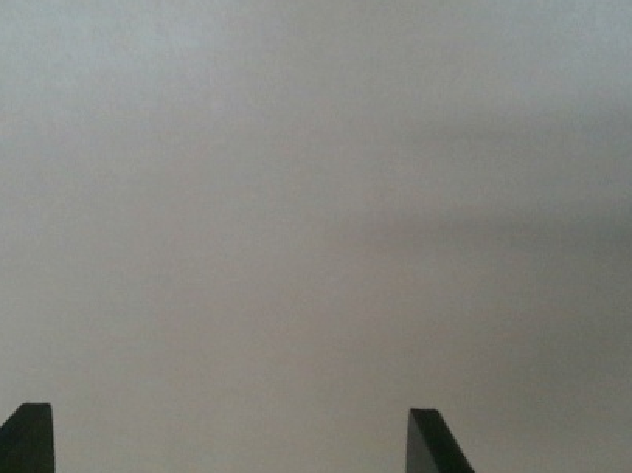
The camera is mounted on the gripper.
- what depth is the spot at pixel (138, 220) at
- approximately 60.4 cm
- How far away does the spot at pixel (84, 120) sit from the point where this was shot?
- approximately 57.8 cm
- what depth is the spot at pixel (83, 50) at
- approximately 56.1 cm
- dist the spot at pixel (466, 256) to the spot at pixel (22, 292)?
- approximately 46.6 cm
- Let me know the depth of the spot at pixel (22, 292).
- approximately 62.1 cm
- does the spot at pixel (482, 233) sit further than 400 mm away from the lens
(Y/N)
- Y
